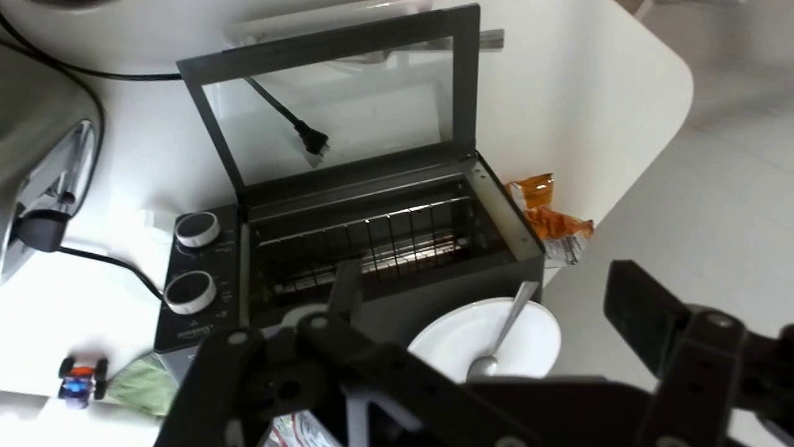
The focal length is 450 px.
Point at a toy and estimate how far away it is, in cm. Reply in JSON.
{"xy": [84, 380], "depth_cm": 59.6}
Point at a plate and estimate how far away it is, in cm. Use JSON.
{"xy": [459, 336], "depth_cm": 43.4}
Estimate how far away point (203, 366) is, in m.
0.098
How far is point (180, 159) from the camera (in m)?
0.512
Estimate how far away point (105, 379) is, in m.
0.639
